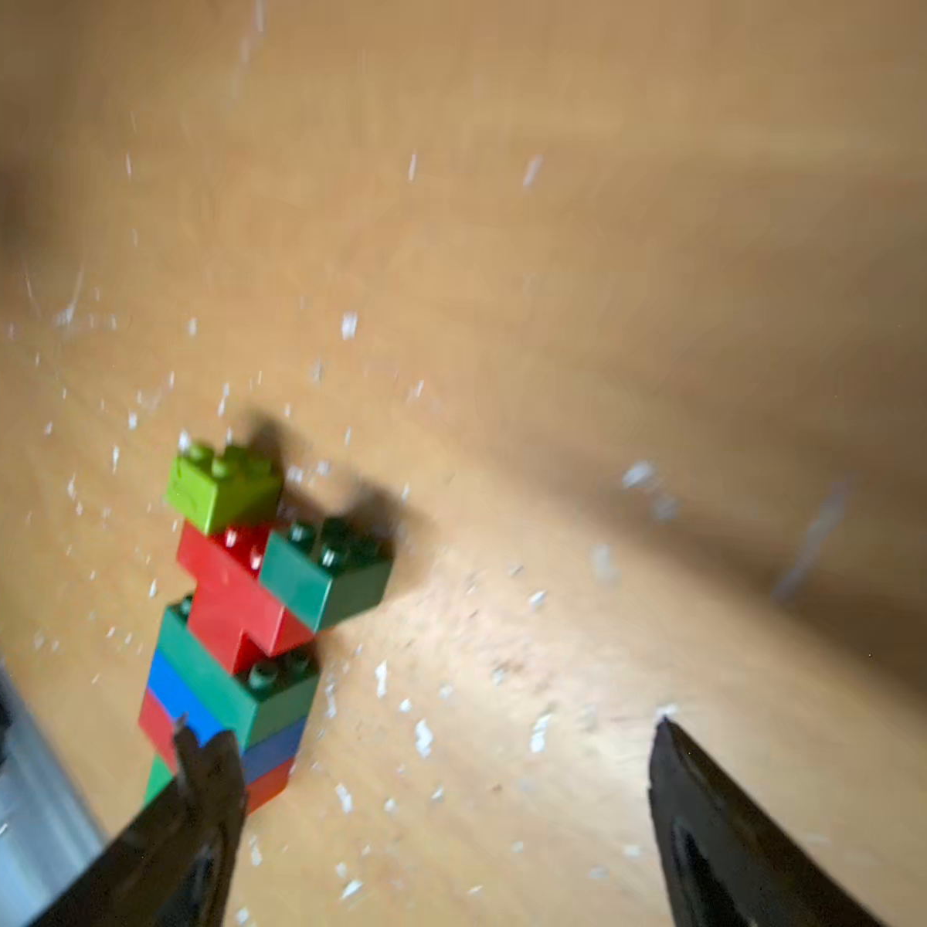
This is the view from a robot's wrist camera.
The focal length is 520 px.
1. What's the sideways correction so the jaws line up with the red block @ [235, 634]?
left 7.3 centimetres
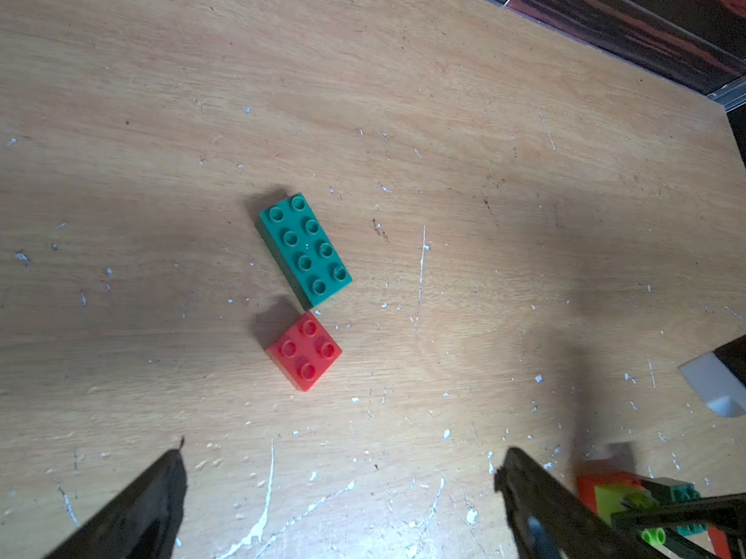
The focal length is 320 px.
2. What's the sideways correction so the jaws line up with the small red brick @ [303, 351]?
left 1.8 centimetres
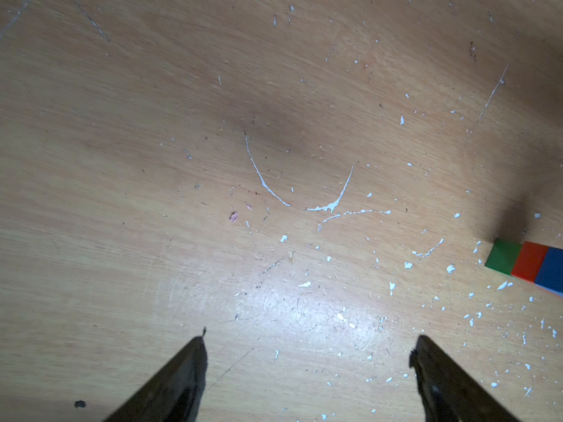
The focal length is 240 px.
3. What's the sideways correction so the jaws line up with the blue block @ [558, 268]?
right 20.3 centimetres
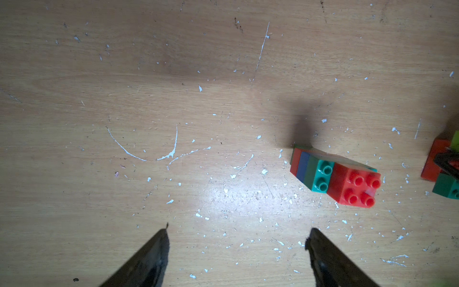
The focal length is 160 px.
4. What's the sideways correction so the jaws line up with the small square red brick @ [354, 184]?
right 10.4 centimetres
